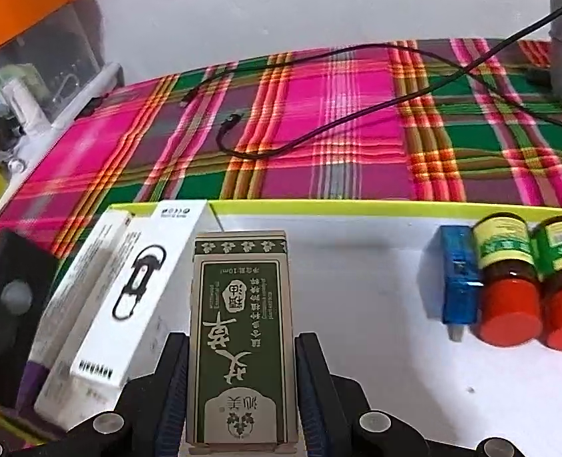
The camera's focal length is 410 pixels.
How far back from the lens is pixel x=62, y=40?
It's about 50.1 centimeters away.

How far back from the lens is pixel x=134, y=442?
It's about 7.2 centimeters away.

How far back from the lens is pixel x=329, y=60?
It's about 39.2 centimeters away.

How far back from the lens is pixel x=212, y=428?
It's about 10.0 centimeters away.

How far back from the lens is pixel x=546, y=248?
It's about 15.9 centimeters away.

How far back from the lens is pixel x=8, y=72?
It's about 43.9 centimeters away.

